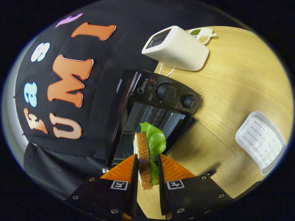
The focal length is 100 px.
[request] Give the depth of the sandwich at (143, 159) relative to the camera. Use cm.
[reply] Maybe 12.4 centimeters.
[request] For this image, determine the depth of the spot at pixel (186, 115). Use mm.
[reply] Looks like 247 millimeters.
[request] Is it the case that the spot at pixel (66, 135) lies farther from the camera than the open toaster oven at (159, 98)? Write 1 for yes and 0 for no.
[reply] 1
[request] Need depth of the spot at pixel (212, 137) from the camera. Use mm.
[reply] Close to 207 millimeters.
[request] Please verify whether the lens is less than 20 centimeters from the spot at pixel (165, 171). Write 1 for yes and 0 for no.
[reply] 1
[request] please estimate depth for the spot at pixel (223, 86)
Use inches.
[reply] It's about 8.2 inches away.
